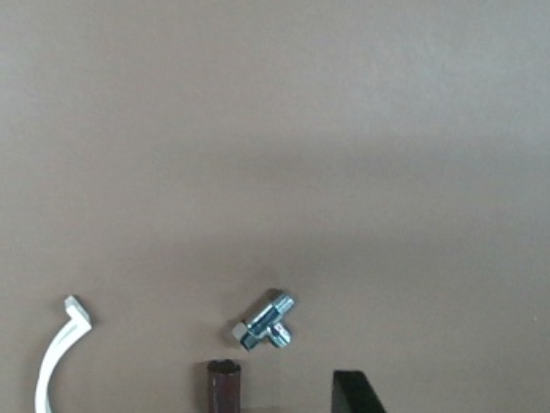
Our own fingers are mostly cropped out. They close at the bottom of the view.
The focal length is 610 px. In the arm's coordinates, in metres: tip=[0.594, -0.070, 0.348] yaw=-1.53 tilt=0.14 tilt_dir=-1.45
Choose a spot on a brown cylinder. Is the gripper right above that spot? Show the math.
Brown cylinder: pixel (222, 372)
Spot straight below the gripper: (120, 216)
Offset right in the image: about 0.081 m
Offset up in the image: about -0.134 m
Image right, in the arm's axes = (cos(yaw), sin(yaw)) = (cos(-1.53), sin(-1.53)) = (0.041, -0.999)
Image up, in the arm's axes = (-sin(yaw), cos(yaw)) = (0.999, 0.041)
Move = offset right * image right + offset up * image up = 0.081 * (0.041, -0.999) + (-0.134) * (0.999, 0.041) = (-0.131, -0.086) m
Target = tip + move = (0.594, -0.070) + (-0.131, -0.086) = (0.463, -0.156) m
Length of the move = sqrt((-0.131)^2 + (-0.086)^2) = 0.157 m
Lined up (within 0.02 m)? 0.157 >= 0.02, so no
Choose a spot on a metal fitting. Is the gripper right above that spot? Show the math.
Metal fitting: pixel (267, 325)
Spot straight below the gripper: (120, 216)
Offset right in the image: about 0.121 m
Offset up in the image: about -0.096 m
Image right, in the arm's axes = (cos(yaw), sin(yaw)) = (cos(-1.53), sin(-1.53)) = (0.041, -0.999)
Image up, in the arm's axes = (-sin(yaw), cos(yaw)) = (0.999, 0.041)
Move = offset right * image right + offset up * image up = 0.121 * (0.041, -0.999) + (-0.096) * (0.999, 0.041) = (-0.091, -0.125) m
Target = tip + move = (0.594, -0.070) + (-0.091, -0.125) = (0.503, -0.195) m
Length of the move = sqrt((-0.091)^2 + (-0.125)^2) = 0.155 m
Lined up (within 0.02 m)? 0.155 >= 0.02, so no
